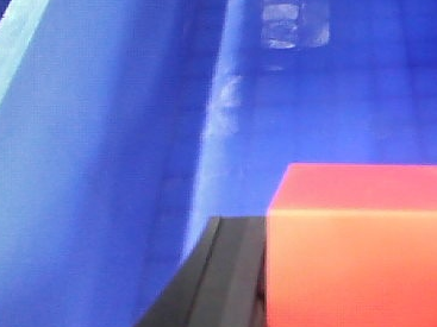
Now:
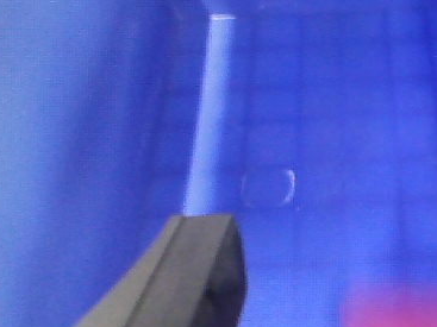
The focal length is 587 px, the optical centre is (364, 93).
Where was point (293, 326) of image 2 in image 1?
[296, 138]
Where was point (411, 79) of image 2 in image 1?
out of view
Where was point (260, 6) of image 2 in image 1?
out of view
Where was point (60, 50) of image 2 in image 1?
out of view
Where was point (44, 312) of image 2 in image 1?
[133, 83]
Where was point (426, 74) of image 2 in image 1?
out of view
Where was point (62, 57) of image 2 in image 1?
out of view
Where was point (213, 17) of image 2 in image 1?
out of view
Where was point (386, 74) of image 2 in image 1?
out of view
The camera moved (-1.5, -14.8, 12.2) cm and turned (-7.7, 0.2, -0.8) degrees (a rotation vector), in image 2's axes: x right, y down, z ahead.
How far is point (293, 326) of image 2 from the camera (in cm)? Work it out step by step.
In image 1: (296, 138)
Lens distortion: small
Corrected for the turn = (296, 138) rotated by (7.7, -0.2, 0.8) degrees = (294, 58)
Shift in y = 58 − 326 = -268 px
Pixels from centre = 58 − 93 = -35 px
Depth = (focal length × move down − pixels from centre × move ahead) / shift = (587 × (-14.8) − (-35) × 12.2) / (-268) = (-8687.6 − (-427)) / (-268) = -8260.6 / (-268) = 30.8 cm
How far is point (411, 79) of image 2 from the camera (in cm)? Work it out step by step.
In image 1: out of view, so can't triangulate
Estimated depth ≈ 39.6 cm
